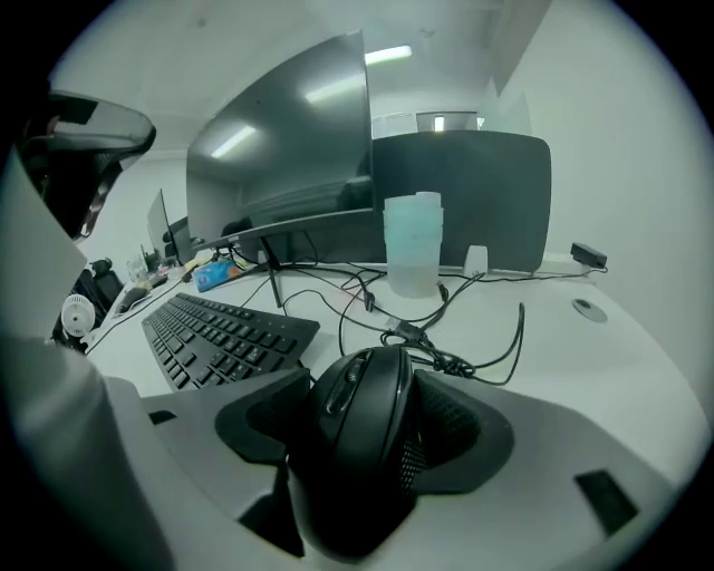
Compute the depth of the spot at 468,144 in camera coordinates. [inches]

10.2 in

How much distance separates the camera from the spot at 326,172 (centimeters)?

28.3 cm

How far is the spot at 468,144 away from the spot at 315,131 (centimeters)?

31.5 cm

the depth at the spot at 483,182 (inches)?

11.4 in

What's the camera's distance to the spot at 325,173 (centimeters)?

28.5 cm

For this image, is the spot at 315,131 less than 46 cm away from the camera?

yes

